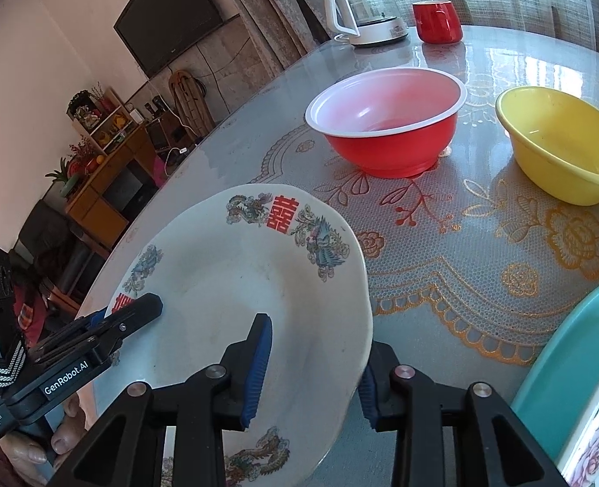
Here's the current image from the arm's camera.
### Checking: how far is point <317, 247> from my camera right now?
0.129m

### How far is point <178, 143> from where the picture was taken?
1.820m

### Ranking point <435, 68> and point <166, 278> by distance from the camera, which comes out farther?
Point <435, 68>

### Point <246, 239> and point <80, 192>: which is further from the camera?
Point <80, 192>

